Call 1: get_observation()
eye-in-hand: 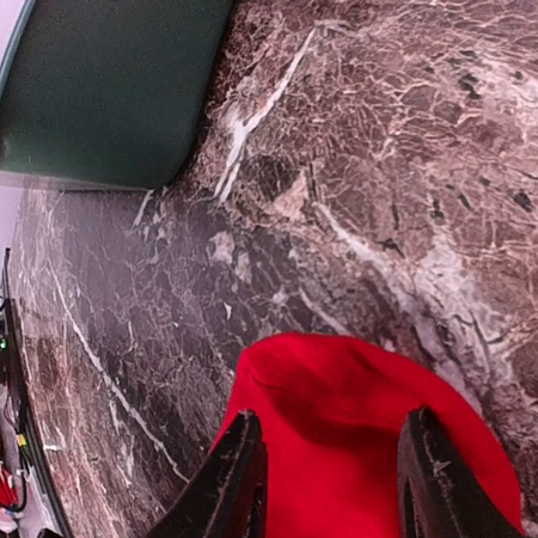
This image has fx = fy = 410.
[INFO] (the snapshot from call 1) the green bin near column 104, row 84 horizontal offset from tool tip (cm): left: 8
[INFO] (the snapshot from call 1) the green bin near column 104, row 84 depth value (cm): 11
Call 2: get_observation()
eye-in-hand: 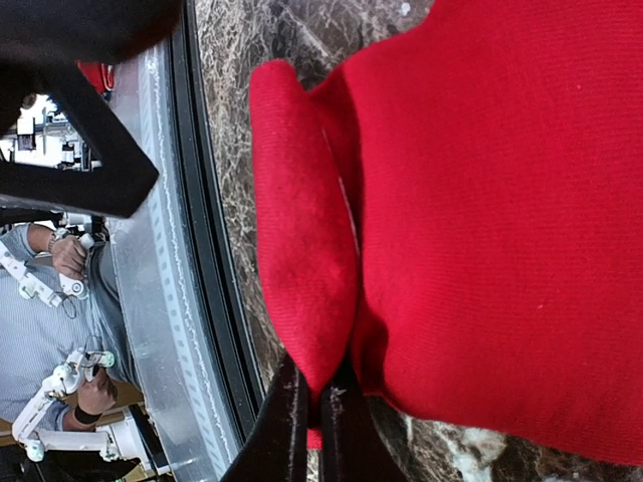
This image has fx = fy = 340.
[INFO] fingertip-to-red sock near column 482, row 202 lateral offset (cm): right: 3
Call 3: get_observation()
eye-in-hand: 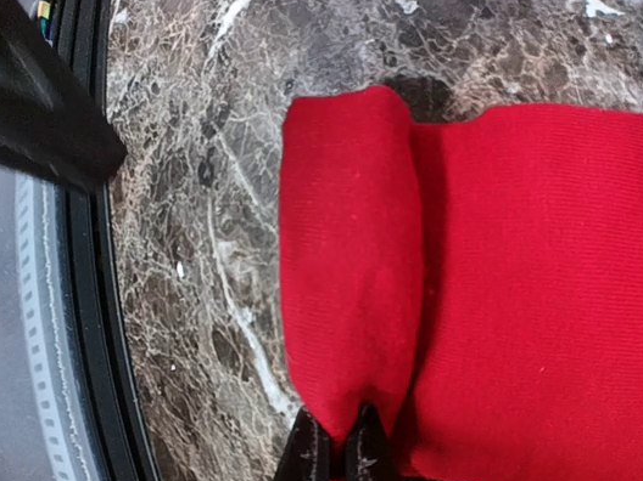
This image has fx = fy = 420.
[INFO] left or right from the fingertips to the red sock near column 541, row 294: right
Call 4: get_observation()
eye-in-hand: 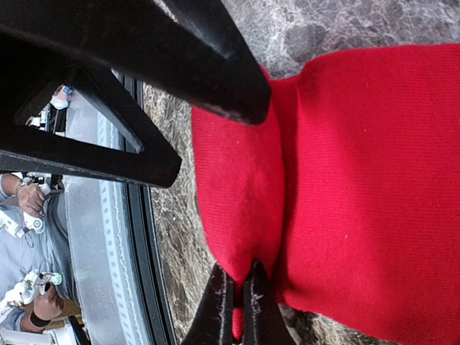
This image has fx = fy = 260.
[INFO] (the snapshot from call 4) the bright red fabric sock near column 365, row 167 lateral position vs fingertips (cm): right: 3
